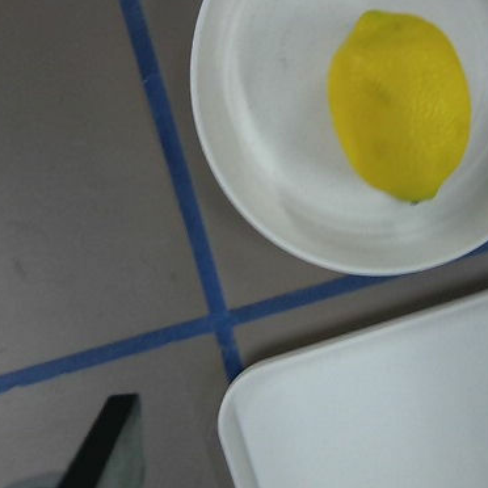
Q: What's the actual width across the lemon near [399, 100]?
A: 6.3 cm.
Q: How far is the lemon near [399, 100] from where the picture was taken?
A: 26.2 cm.
